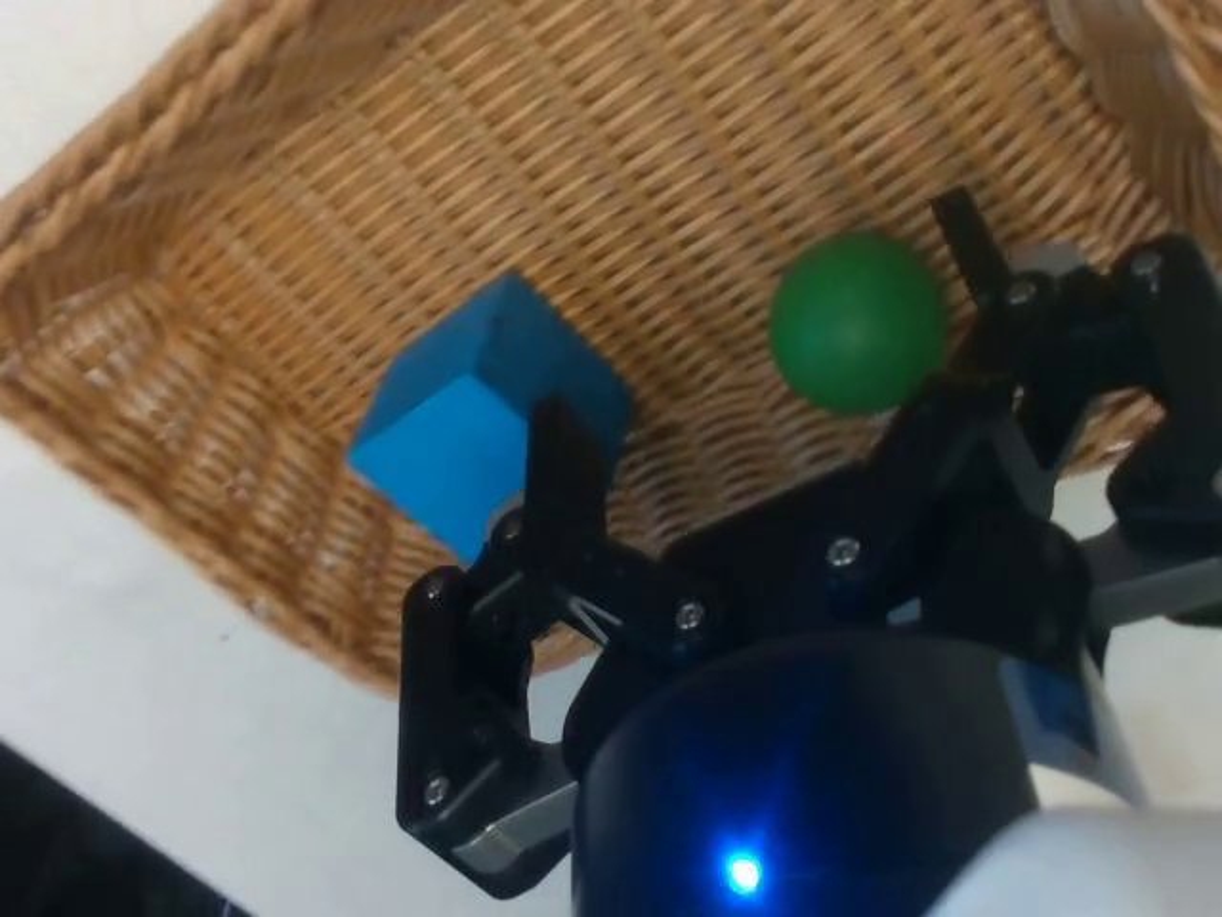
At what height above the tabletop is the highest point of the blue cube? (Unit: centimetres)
6.5cm
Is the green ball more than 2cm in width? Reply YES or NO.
YES
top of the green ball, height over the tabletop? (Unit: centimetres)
5.4cm
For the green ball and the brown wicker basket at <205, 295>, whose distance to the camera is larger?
The brown wicker basket
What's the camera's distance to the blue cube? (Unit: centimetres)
28.9cm
